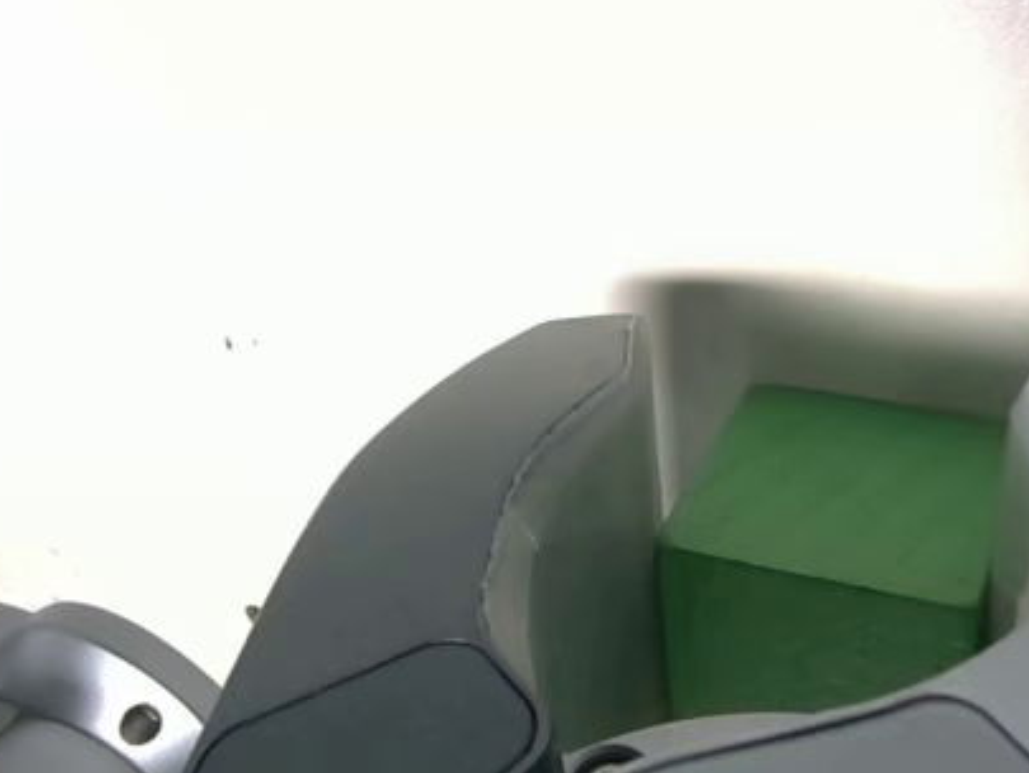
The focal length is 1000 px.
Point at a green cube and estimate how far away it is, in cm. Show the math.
Position in the image: (844, 542)
Opposite edges: (660, 545), (986, 581)
Apparent size = sqrt((986 - 660)**2 + (581 - 545)**2) = 328 px
Real size ~ 3.8 cm
Depth = focal length * real size / apparent size = 1000 * 3.8 / 328 = 11.6 cm
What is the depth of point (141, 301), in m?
0.21
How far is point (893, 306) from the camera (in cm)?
13.8
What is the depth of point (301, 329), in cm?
19.0
